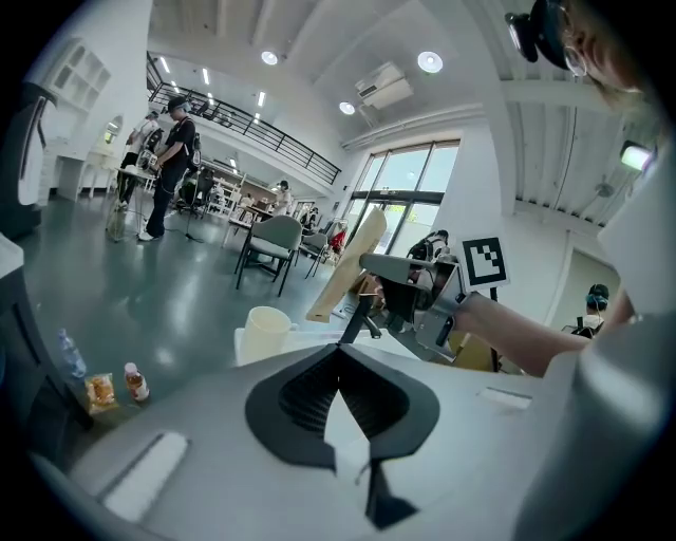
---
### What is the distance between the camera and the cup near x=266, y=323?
about 0.30 m

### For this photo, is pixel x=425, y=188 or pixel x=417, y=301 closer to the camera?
pixel x=417, y=301

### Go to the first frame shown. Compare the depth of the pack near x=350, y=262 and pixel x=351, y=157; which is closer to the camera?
the pack near x=350, y=262

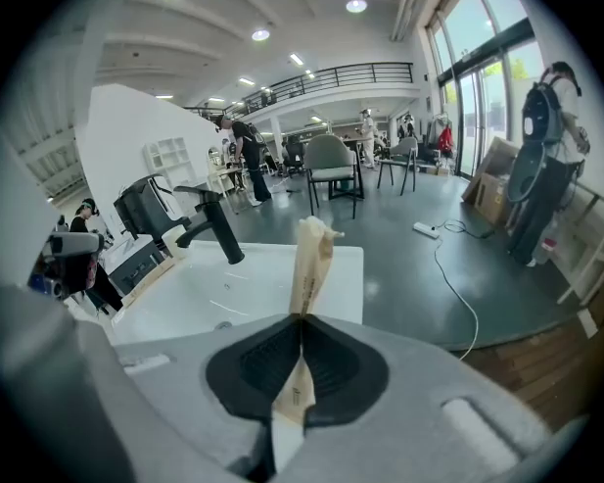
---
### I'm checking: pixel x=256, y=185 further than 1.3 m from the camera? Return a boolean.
true

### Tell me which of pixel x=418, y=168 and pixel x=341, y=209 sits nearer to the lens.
pixel x=341, y=209

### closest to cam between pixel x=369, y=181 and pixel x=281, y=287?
pixel x=281, y=287

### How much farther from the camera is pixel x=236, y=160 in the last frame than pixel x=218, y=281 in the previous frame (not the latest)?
0.66 m

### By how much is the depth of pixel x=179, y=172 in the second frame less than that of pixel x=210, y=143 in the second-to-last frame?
1.31 m

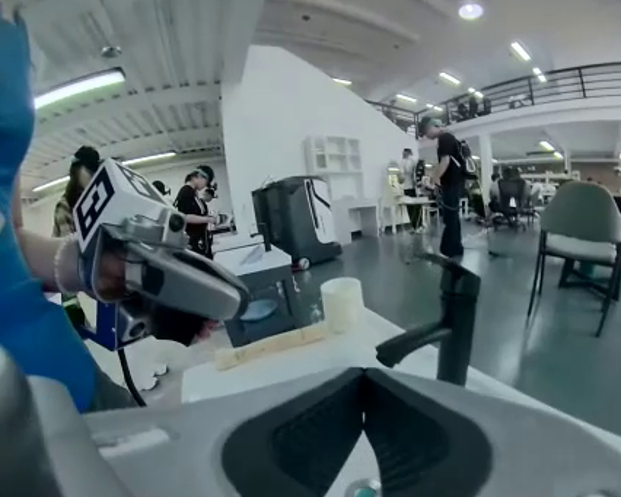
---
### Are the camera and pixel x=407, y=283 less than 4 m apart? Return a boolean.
true

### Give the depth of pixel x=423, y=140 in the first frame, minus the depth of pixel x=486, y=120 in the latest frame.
-0.56 m

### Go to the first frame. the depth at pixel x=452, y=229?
about 2.46 m

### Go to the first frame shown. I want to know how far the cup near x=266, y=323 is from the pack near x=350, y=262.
about 0.22 m

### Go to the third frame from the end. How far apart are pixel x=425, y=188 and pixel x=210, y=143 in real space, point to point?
about 7.28 m

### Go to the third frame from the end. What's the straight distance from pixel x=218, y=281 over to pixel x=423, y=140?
about 5.54 m

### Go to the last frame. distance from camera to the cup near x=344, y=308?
about 0.41 m

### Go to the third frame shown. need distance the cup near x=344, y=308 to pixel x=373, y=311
about 1.11 m

